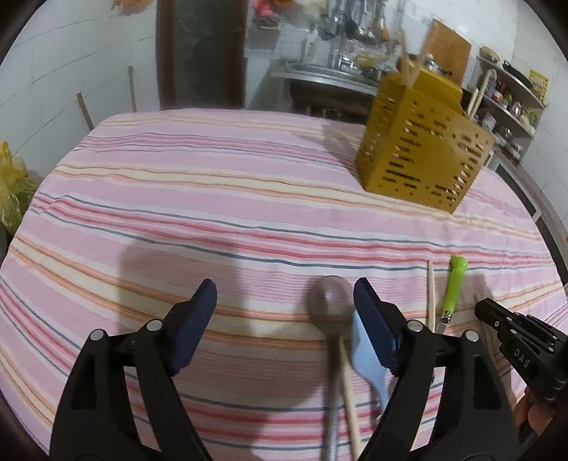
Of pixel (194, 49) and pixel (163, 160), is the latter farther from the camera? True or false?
false
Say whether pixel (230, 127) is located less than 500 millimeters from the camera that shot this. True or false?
true
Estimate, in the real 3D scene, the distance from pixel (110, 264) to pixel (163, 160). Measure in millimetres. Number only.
145
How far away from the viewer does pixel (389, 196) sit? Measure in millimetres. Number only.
242
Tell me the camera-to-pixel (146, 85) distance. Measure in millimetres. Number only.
1123
